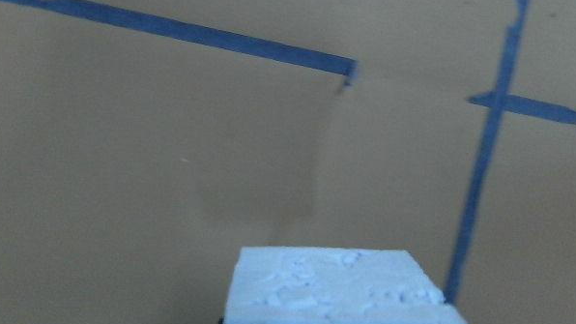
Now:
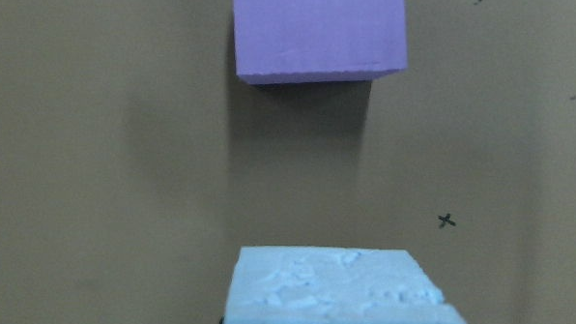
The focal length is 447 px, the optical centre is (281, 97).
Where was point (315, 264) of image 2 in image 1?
moved
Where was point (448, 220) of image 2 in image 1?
out of view
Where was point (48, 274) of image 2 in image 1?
out of view
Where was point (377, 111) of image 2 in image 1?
out of view
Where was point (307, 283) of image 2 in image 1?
moved
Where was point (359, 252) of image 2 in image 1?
moved
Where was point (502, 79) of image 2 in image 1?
out of view
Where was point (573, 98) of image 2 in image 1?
out of view
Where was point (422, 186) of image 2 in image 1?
out of view
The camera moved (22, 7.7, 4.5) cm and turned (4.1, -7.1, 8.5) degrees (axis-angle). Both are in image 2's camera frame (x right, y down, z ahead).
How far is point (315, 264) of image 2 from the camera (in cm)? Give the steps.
Match in image 1: it moved, so can't triangulate
Depth by eye ≈ 14.3 cm
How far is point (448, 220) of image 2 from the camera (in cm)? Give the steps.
Match in image 1: out of view, so can't triangulate
Depth by eye ≈ 21.5 cm
